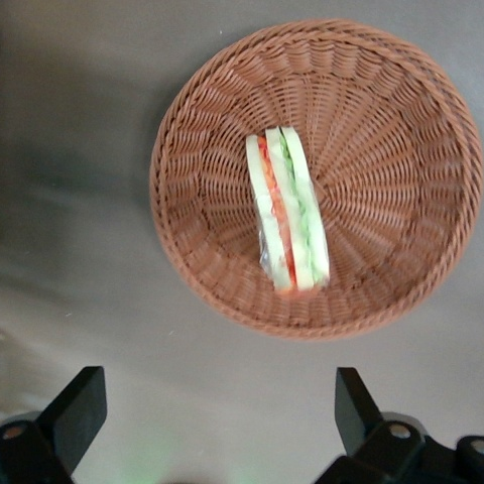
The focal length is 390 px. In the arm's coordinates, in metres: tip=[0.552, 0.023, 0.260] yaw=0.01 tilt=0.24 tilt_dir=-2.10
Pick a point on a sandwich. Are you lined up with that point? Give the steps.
Sandwich: at (286, 210)
Where the gripper would land: (261, 235)
Error right in the image ≈ 0.020 m
Error up in the image ≈ 0.019 m
Image right, in the arm's axes = (cos(yaw), sin(yaw)) = (cos(0.01), sin(0.01)) = (1.000, 0.010)
Image up, in the arm's axes = (-sin(yaw), cos(yaw)) = (-0.010, 1.000)
Move = error right × image right + error up × image up = 0.020 × (1.000, 0.010) + 0.019 × (-0.010, 1.000) = (0.020, 0.019) m
Goal = tip + move = (0.552, 0.023) + (0.020, 0.019) = (0.572, 0.042) m
Length of the move = √(0.020² + 0.019²) = 0.028 m
Lined up (within 0.02 m)? 0.028 ≥ 0.02, so no
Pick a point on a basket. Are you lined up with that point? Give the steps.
Basket: at (431, 252)
Where the gripper would land: (261, 235)
Error right in the image ≈ 0.157 m
Error up in the image ≈ -0.033 m
Image right, in the arm's axes = (cos(yaw), sin(yaw)) = (cos(0.01), sin(0.01)) = (1.000, 0.010)
Image up, in the arm's axes = (-sin(yaw), cos(yaw)) = (-0.010, 1.000)
Move = error right × image right + error up × image up = 0.157 × (1.000, 0.010) + (-0.033) × (-0.010, 1.000) = (0.157, -0.031) m
Goal = tip + move = (0.552, 0.023) + (0.157, -0.031) = (0.709, -0.008) m
Length of the move = √(0.157² + (-0.031)²) = 0.160 m
Lined up (within 0.02 m)? 0.160 ≥ 0.02, so no
